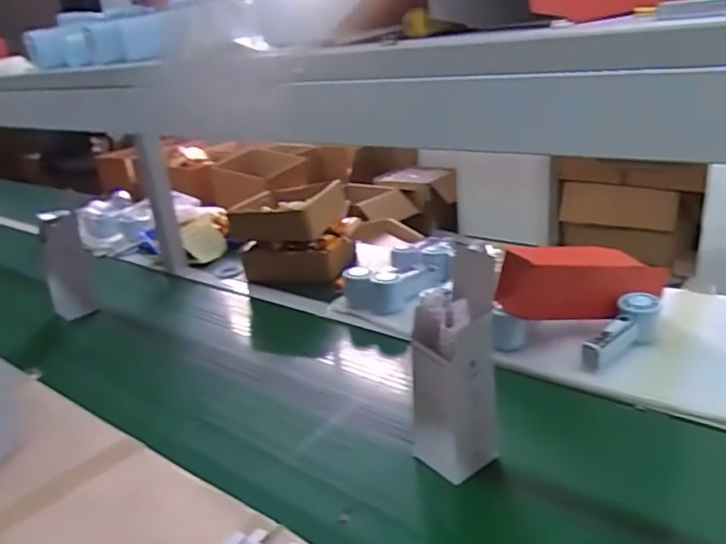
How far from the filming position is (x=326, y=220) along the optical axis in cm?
123.7

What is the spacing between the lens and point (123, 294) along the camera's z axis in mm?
1234

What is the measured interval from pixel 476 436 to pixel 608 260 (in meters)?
0.39

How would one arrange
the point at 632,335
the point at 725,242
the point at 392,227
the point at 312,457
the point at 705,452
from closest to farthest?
the point at 312,457 < the point at 632,335 < the point at 705,452 < the point at 725,242 < the point at 392,227

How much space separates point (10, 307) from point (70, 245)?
0.513 ft

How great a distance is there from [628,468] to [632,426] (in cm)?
7.6

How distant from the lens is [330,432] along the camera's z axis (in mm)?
768

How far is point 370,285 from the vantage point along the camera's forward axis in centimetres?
104.3

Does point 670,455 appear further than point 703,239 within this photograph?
No

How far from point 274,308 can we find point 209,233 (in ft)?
0.98

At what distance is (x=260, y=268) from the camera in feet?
3.99

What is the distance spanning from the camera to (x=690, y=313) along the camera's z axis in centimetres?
90.5

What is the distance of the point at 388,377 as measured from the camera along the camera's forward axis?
89.5 centimetres

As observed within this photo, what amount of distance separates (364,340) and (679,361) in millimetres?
512

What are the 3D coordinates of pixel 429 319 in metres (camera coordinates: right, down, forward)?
(0.069, 0.049, 0.616)

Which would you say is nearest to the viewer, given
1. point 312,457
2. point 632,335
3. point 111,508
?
point 111,508

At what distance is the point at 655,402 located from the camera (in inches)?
29.72

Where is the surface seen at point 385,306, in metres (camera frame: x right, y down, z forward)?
(0.039, 0.060, 1.026)

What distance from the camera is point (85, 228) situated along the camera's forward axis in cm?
159.8

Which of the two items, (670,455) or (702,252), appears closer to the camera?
(670,455)

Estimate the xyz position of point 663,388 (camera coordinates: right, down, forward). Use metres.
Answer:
(0.388, 0.151, 0.766)

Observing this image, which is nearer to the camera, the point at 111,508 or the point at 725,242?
the point at 111,508

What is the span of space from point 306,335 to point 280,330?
5.6 cm
